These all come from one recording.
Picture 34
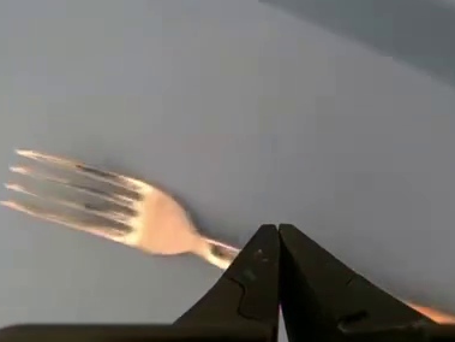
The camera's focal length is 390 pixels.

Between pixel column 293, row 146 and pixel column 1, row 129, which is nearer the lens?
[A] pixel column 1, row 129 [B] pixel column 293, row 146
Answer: B
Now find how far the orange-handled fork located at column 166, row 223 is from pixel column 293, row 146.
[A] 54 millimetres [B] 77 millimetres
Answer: A
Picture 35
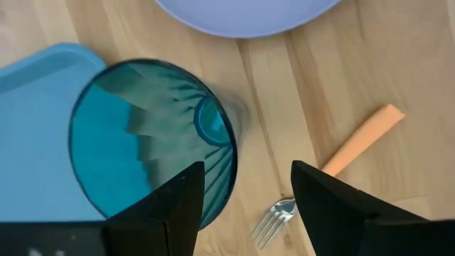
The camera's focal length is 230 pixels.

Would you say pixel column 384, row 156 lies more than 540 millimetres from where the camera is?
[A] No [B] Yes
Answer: A
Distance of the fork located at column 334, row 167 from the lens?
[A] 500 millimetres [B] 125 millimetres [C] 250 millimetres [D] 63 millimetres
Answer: C
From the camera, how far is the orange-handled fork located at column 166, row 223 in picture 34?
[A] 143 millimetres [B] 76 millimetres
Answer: A
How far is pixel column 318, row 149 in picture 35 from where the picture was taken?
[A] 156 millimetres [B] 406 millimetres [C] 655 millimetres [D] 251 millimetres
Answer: D
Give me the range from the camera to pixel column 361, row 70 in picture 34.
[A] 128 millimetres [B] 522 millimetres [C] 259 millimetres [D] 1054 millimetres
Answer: A
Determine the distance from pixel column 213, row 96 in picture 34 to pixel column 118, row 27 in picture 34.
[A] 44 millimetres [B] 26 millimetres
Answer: A
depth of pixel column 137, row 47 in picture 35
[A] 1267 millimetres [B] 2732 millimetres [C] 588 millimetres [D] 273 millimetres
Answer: D
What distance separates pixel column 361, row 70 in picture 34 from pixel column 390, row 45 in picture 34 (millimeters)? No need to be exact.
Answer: 12 millimetres
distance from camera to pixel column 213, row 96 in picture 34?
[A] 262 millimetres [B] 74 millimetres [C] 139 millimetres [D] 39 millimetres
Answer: C
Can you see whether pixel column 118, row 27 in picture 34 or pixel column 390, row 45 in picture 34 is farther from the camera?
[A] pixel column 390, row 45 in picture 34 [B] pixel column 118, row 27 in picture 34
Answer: B
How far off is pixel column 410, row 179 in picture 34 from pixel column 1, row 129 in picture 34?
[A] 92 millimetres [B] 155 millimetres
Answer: B
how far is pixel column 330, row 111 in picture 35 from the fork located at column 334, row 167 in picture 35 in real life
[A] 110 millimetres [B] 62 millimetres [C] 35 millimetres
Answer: B
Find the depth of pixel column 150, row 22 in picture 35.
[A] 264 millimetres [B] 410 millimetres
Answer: A
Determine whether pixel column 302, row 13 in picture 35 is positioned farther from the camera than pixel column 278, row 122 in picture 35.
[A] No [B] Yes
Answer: A
